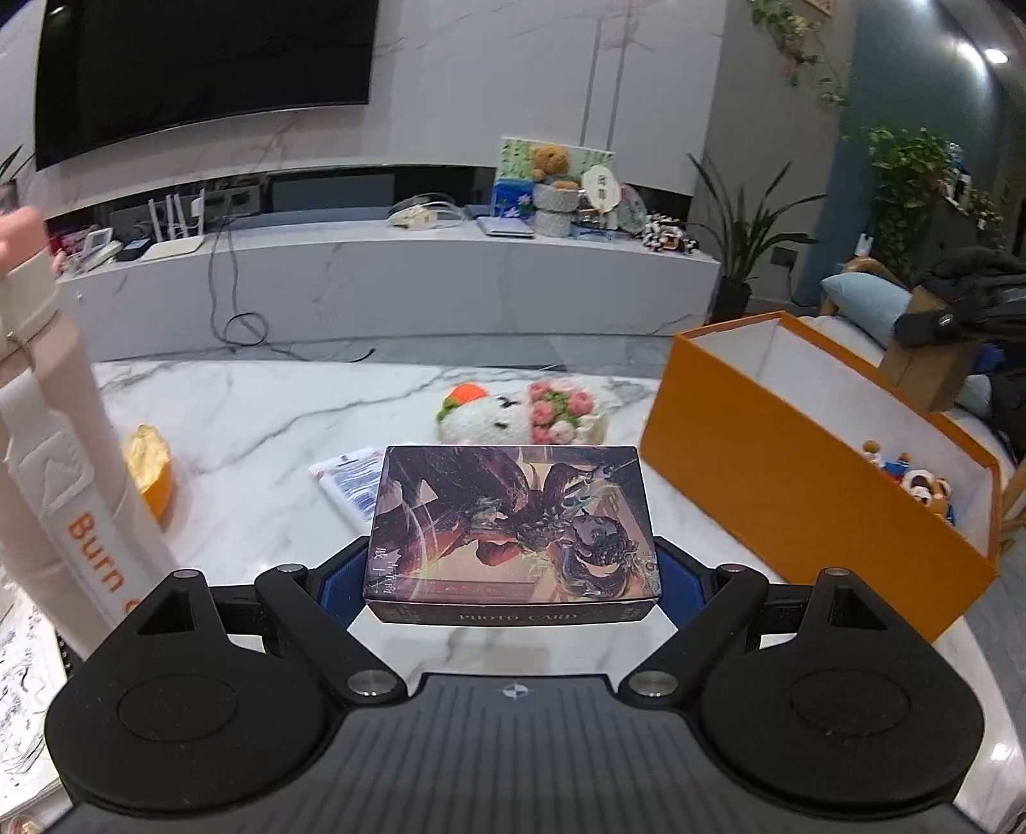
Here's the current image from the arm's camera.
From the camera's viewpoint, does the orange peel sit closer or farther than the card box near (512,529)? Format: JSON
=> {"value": "farther"}
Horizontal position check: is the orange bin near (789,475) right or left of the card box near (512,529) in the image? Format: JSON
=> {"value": "right"}
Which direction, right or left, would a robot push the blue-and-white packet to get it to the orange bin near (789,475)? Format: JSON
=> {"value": "right"}
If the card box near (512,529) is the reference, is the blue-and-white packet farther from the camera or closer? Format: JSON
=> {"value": "farther"}
